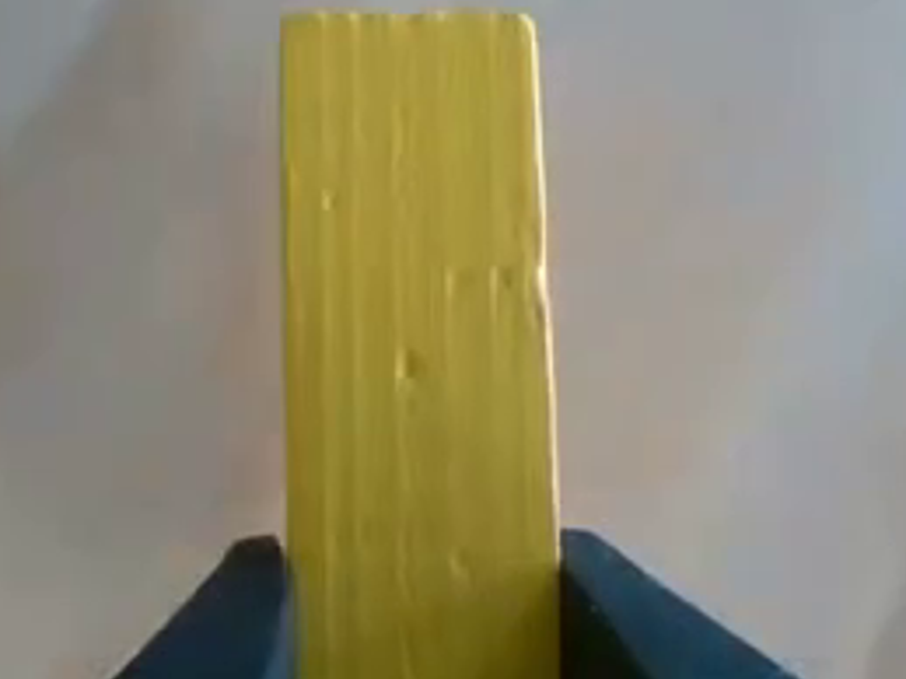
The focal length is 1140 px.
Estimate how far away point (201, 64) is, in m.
0.119
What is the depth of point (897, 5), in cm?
13.4
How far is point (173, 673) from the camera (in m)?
0.077
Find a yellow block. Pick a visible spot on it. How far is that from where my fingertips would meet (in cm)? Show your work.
Where the fingertips would meet: pixel (413, 592), depth ≈ 10.9 cm
Yellow block: pixel (425, 519), depth ≈ 9.1 cm
Forward = object depth - fingertip depth = 9.1 - 10.9 = -1.8 cm
Right of the fingertips ≈ -0.1 cm
Down from the fingertips ≈ -0.9 cm
Straight-line distance = sqrt(forward^2 + right^2 + down^2) = sqrt((-1.8)^2 + (-0.1)^2 + (-0.9)^2) = 2.0 cm
